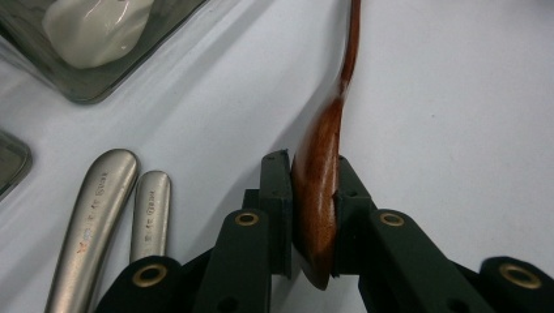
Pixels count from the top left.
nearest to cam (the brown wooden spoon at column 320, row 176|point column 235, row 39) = The brown wooden spoon at column 320, row 176.
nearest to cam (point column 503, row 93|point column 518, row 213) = Point column 518, row 213.
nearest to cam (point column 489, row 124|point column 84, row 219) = Point column 84, row 219.
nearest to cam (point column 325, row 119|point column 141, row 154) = Point column 325, row 119.
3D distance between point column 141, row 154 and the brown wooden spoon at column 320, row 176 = 7.8 centimeters.
